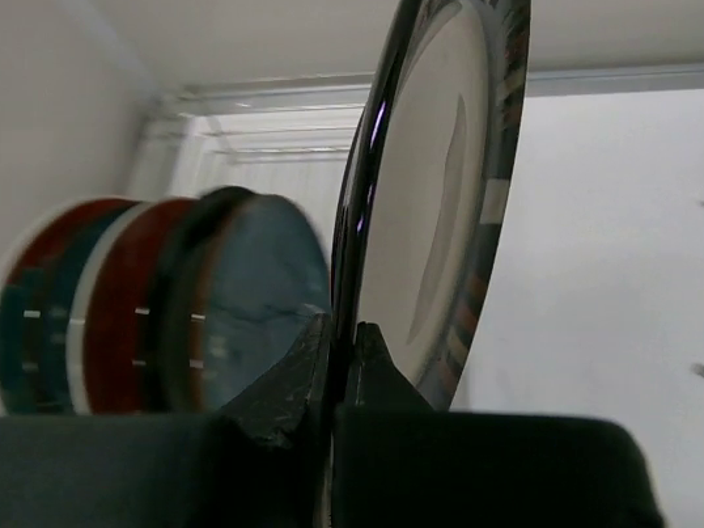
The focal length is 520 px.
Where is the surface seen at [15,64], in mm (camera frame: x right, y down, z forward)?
(-332, -196, 516)

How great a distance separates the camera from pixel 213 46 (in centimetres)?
62.5

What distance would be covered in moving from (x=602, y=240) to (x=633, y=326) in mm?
89

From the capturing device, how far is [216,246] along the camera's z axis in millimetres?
313

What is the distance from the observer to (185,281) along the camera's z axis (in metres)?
0.310

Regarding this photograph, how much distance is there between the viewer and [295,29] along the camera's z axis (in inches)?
23.10

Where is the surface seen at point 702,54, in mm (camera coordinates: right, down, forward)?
(385, -230, 551)

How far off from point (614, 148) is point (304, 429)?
555 millimetres

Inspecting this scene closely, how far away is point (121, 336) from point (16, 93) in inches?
14.14

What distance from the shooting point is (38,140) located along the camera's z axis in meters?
0.544

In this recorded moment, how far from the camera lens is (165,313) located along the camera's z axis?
0.305m

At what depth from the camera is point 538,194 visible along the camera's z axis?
1.711 ft

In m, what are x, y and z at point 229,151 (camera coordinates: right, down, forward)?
(-0.145, -0.134, 0.619)

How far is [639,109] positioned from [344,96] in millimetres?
331

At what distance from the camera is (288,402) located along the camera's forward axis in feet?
0.279

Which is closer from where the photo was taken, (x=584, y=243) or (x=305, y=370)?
(x=305, y=370)

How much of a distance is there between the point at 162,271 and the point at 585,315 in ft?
1.186

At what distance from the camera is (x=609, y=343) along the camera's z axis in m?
0.446

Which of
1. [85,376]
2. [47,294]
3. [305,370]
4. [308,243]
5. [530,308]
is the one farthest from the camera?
[530,308]

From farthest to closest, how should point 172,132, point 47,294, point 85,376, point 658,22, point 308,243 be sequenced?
point 172,132
point 658,22
point 308,243
point 47,294
point 85,376

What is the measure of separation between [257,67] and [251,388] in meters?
0.625

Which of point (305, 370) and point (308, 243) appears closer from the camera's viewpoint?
point (305, 370)

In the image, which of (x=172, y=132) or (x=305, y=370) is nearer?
(x=305, y=370)
